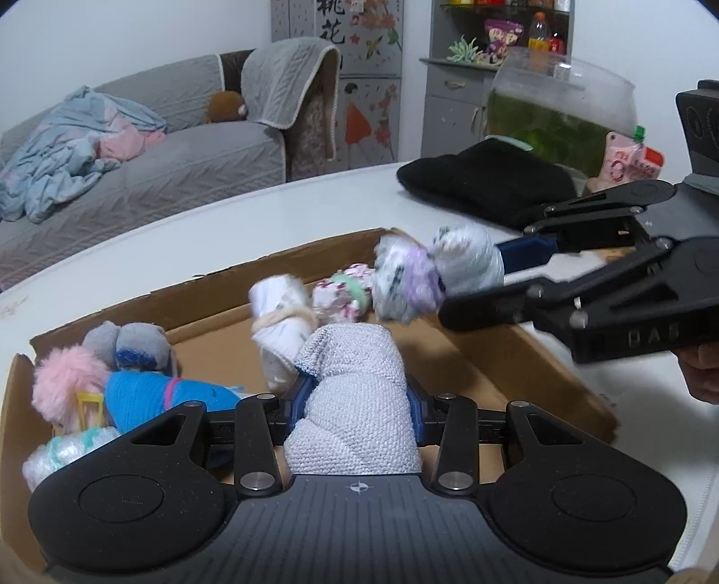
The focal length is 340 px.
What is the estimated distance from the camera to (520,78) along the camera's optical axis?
1.400 ft

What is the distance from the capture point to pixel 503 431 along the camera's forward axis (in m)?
0.09

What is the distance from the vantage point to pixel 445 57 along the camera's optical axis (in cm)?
114.6

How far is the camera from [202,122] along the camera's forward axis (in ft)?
4.14

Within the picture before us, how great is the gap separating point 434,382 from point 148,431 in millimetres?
172

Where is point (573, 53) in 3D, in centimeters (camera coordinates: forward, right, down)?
(75.9, 76.8, -89.6)

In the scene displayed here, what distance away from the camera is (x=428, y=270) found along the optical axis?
143mm

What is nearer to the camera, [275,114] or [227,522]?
[227,522]

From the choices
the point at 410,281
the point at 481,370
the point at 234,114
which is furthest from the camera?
the point at 234,114

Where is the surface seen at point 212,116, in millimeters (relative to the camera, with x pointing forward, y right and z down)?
(1235, -659, -837)

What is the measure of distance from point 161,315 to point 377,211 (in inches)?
10.90

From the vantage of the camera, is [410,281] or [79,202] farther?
[79,202]

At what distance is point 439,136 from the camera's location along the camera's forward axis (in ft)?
4.54

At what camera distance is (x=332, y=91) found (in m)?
1.04

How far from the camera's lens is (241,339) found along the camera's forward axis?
0.23 meters

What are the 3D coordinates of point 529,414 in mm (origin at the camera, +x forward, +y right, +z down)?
(85, 49, 32)

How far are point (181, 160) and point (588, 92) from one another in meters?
1.09

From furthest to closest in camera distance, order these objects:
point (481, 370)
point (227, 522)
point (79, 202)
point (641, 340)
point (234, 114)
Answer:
point (234, 114) → point (79, 202) → point (481, 370) → point (641, 340) → point (227, 522)

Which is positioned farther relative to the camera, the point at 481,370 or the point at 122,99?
the point at 122,99

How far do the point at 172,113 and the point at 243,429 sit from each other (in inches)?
63.79

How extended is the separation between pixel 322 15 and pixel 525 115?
1.10m

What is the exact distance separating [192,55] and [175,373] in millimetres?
1696

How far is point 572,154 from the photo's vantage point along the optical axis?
42.5cm
